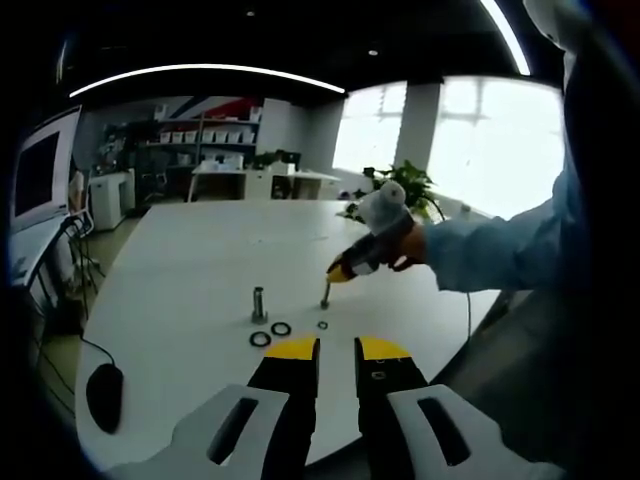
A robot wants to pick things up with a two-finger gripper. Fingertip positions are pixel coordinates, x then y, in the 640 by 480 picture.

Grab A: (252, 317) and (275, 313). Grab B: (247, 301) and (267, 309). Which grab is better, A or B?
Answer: B

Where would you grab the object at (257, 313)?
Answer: [[248, 305], [269, 302]]

